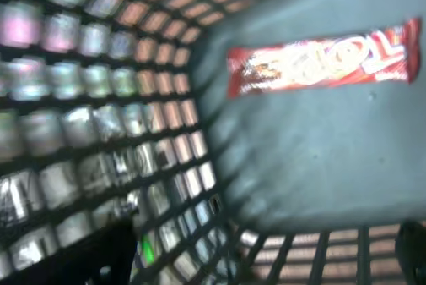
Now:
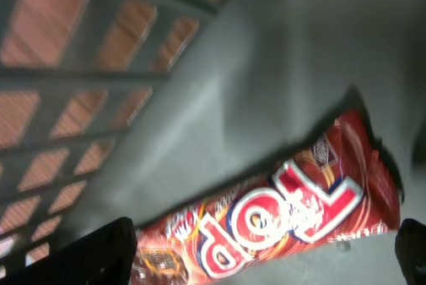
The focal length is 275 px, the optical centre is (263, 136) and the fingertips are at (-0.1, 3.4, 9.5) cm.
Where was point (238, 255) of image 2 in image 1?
[324, 70]
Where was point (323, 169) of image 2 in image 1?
[395, 37]
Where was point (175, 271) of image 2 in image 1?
[274, 73]
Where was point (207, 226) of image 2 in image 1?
[314, 50]
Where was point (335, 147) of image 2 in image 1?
[405, 30]
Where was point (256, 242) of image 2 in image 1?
[341, 63]
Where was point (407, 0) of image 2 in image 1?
out of view
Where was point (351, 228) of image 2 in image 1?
[391, 70]
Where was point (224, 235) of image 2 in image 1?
[323, 56]
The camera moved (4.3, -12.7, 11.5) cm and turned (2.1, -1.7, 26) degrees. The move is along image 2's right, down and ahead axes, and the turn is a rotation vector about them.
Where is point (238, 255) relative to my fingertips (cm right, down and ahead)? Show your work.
Match in image 1: (324, 70)
Lens distortion: small
Without the rotation = (324, 70) rotated by (-2.1, 1.7, -26) degrees = (299, 58)
Disparity in y = 58 - 255 = -197 px
Pixels from centre = 58 - 136 = -78 px
Depth = (focal length * move down - pixels from centre * move ahead) / disparity = (275 * (-12.7) - (-78) * 11.5) / (-197) = (-3492.5 - (-897)) / (-197) = -2595.5 / (-197) = 13.2 cm
Right of the camera = (x - centre x) * depth / focal length = (238 - 263) * 13.2 / 275 = -1.2 cm
Down from the camera = (y - centre y) * depth / focal length = (255 - 136) * 13.2 / 275 = 5.7 cm
From the fingertips = (right, down, depth) - fingertips = (-1.2, 5.7, 13.2) - (-0.1, 3.4, 9.5) = (-1.1, 2.3, 3.7) cm
Would the fingertips close on that exact spot? no
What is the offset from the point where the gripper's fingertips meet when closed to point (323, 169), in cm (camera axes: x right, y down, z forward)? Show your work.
Match in image 1: (395, 37)
Lens distortion: small
Without the rotation = (395, 37) rotated by (-2.1, 1.7, -26) degrees = (348, -2)
Disparity in y = -2 - 169 = -171 px
Pixels from centre = -2 - 136 = -138 px
Depth = (focal length * move down - pixels from centre * move ahead) / disparity = (275 * (-12.7) - (-138) * 11.5) / (-171) = (-3492.5 - (-1587)) / (-171) = -1905.5 / (-171) = 11.1 cm
Right of the camera = (x - centre x) * depth / focal length = (323 - 263) * 11.1 / 275 = 2.4 cm
Down from the camera = (y - centre y) * depth / focal length = (169 - 136) * 11.1 / 275 = 1.3 cm
From the fingertips = (right, down, depth) - fingertips = (2.4, 1.3, 11.1) - (-0.1, 3.4, 9.5) = (2.5, -2.1, 1.6) cm
Would the fingertips close on that exact spot? no
